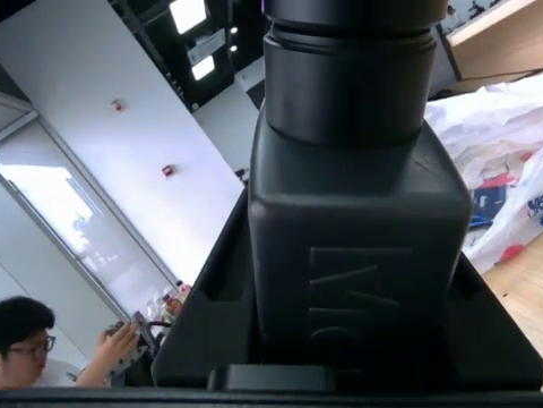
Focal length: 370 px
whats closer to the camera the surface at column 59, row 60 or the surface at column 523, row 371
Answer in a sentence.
The surface at column 523, row 371 is nearer the lens.
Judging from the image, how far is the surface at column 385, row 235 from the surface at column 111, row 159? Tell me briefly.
~4.06 m
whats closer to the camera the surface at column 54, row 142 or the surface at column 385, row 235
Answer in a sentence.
The surface at column 385, row 235 is closer to the camera.
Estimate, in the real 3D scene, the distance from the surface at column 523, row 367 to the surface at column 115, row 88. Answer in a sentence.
That's roughly 4.21 m.
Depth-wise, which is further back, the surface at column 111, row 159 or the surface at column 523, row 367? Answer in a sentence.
The surface at column 111, row 159 is deeper.
